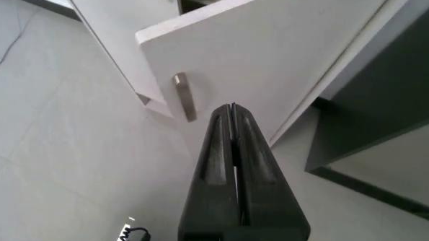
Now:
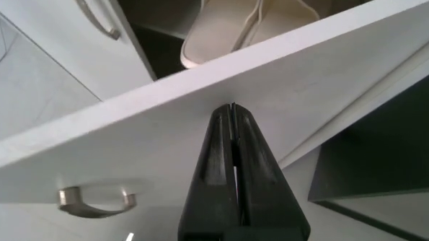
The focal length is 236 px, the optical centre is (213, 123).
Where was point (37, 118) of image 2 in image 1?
[54, 94]
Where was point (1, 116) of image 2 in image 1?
[19, 91]
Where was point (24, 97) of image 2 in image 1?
[40, 74]
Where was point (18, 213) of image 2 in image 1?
[37, 180]
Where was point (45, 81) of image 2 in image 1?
[60, 59]
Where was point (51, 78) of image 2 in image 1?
[66, 57]
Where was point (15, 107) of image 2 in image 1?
[32, 83]
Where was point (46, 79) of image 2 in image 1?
[61, 58]
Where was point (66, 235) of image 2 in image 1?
[83, 199]
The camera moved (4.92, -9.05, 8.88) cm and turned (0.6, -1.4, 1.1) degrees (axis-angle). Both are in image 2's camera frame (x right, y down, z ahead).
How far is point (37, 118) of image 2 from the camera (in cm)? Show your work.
Same point in image 1: (54, 94)
Lens distortion: small
Without the rotation = (54, 94) rotated by (-0.6, 1.4, -1.1) degrees = (62, 100)
Parallax in x = 62 - 37 = 25 px
Pixels from centre = 62 - 213 = -151 px
Depth = (focal length * move right - pixels from centre * move ahead) / parallax = (236 * 4.92 - (-151) * 8.88) / 25 = (1161.12 - (-1340.88)) / 25 = 2502 / 25 = 100.1 cm
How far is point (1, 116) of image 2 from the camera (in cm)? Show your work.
Same point in image 1: (19, 91)
Lens distortion: small
Without the rotation = (19, 91) rotated by (-0.6, 1.4, -1.1) degrees = (28, 98)
Parallax in x = 28 - 1 = 27 px
Pixels from centre = 28 - 213 = -185 px
Depth = (focal length * move right - pixels from centre * move ahead) / parallax = (236 * 4.92 - (-185) * 8.88) / 27 = (1161.12 - (-1642.8)) / 27 = 2803.92 / 27 = 103.8 cm
